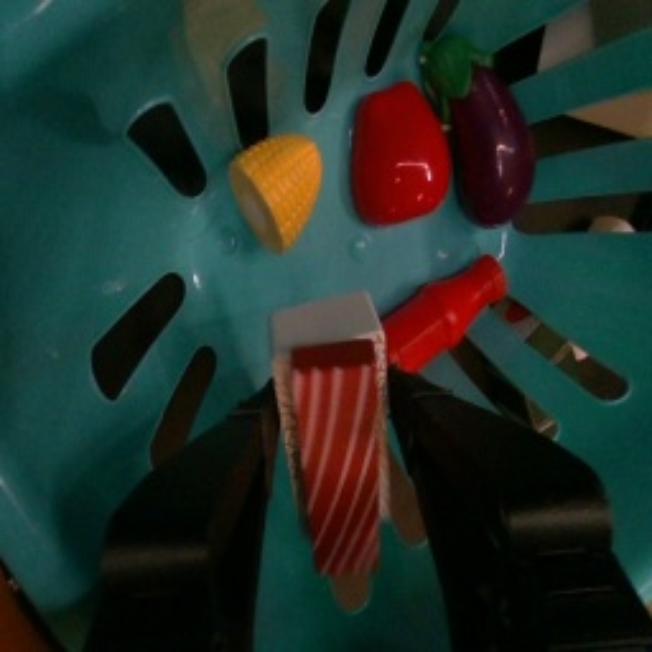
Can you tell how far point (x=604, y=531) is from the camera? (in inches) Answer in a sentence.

Measured from the camera, point (x=604, y=531) is 2.9 inches away.

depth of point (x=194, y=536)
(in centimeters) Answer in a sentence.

Measured from the camera, point (x=194, y=536) is 7.0 centimeters away.

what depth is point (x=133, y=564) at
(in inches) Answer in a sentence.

From where the picture was taken, point (x=133, y=564) is about 2.7 inches away.

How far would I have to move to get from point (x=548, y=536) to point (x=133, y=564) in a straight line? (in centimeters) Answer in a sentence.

The 3D distance between point (x=548, y=536) and point (x=133, y=564) comes to 7.4 centimeters.

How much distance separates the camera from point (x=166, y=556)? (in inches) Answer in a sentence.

Measured from the camera, point (x=166, y=556) is 2.7 inches away.

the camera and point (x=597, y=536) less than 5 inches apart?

yes

